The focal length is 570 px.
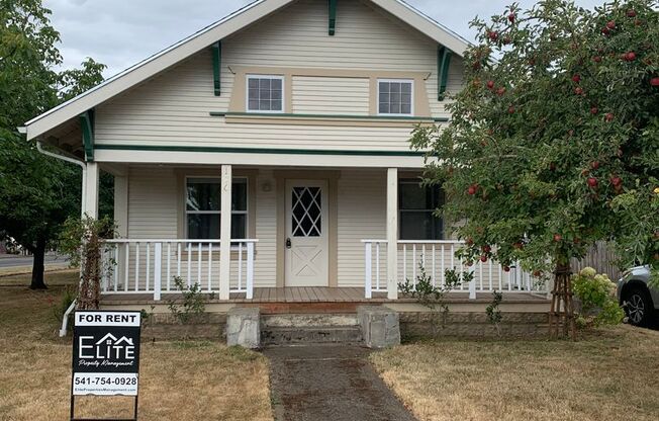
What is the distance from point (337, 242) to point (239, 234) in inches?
74.2

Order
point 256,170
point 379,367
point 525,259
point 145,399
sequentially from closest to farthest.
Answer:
point 525,259 < point 145,399 < point 379,367 < point 256,170

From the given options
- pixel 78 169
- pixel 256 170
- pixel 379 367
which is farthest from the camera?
pixel 78 169

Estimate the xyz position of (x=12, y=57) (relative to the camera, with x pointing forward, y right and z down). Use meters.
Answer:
(9.38, -5.25, -2.54)

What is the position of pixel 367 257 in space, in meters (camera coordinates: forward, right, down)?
(9.08, 0.61, 0.75)

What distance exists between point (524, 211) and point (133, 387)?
330cm

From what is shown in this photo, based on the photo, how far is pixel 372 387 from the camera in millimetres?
6008

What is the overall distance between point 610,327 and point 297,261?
570 centimetres

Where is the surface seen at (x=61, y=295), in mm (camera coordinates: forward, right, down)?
(15328, -7270, 2286)

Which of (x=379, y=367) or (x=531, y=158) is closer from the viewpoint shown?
(x=531, y=158)

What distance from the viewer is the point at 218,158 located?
9.15 metres

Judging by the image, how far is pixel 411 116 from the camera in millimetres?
9766

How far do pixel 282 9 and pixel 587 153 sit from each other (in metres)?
6.97

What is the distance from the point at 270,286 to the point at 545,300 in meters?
4.86

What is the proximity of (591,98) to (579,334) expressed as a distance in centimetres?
591

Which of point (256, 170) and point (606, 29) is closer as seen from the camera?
point (606, 29)

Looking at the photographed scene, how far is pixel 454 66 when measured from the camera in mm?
9992

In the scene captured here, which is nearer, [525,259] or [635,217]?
[635,217]

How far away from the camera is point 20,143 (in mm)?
11086

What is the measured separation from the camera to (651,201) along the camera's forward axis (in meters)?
3.38

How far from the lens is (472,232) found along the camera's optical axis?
4.74 meters

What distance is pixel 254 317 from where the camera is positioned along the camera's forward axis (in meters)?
7.82

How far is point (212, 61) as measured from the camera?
30.9ft
